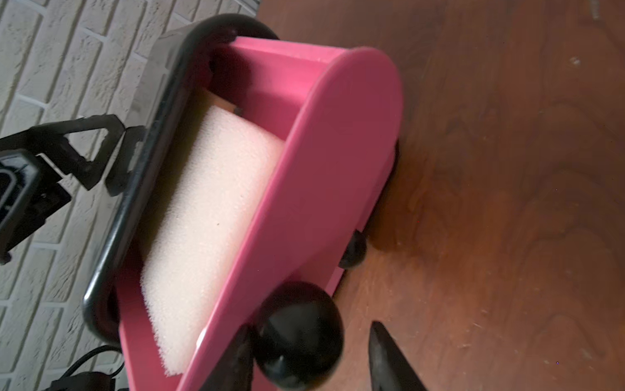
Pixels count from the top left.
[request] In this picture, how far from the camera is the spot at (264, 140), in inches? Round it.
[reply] 4 inches
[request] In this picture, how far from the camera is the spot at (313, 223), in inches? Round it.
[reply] 4 inches
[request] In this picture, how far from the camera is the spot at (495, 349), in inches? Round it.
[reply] 6 inches
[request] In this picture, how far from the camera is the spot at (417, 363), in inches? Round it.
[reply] 8 inches
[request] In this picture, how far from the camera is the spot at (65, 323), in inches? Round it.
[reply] 24 inches
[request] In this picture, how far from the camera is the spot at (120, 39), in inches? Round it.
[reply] 22 inches
